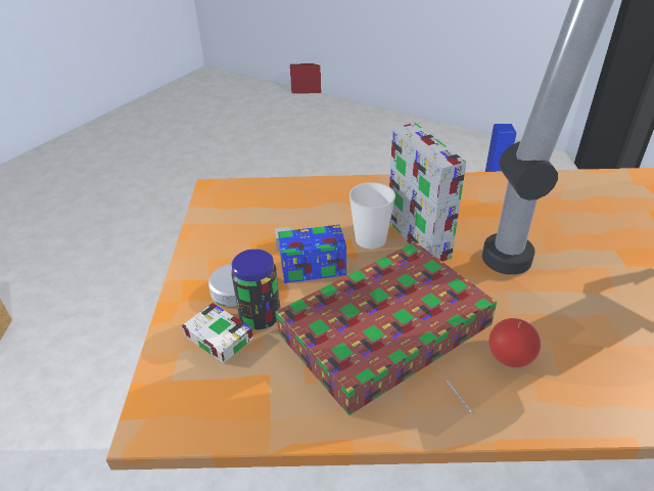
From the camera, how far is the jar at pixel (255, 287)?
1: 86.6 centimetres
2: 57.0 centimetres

1

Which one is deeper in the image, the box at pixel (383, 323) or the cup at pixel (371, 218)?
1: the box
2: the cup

2

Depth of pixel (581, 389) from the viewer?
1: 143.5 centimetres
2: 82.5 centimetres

2

